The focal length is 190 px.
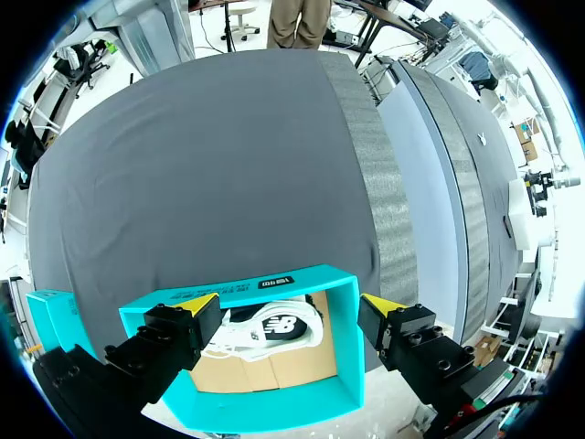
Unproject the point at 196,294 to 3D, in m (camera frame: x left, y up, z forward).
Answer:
(0.155, -0.117, 0.277)

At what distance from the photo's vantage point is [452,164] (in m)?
0.49

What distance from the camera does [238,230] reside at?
365 millimetres

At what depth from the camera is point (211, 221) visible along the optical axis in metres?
0.36

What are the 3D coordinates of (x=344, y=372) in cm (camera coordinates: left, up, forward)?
(-11.4, -31.7, 31.2)

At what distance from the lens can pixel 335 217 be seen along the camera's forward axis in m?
0.40

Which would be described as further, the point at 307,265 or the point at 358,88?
the point at 358,88

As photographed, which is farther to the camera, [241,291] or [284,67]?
[284,67]

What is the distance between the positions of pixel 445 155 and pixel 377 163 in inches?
14.80

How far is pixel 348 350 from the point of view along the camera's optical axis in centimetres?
28.2

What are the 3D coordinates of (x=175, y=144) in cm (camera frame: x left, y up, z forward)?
(26.4, 18.4, 35.9)

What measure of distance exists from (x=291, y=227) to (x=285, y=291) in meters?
0.16

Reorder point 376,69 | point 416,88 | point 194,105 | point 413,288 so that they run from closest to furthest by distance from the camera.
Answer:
point 194,105 < point 413,288 < point 416,88 < point 376,69

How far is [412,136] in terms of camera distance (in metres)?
0.65

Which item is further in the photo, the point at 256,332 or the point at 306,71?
the point at 306,71

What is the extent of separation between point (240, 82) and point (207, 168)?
0.856 feet

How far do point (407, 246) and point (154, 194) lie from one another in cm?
60.6

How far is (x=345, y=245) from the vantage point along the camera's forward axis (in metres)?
0.39

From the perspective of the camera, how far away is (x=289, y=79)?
0.42 metres

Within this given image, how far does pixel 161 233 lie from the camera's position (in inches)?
13.37

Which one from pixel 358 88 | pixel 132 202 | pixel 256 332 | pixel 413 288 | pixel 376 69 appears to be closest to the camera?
pixel 256 332

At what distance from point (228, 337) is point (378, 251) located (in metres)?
0.35

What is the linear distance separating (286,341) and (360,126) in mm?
510
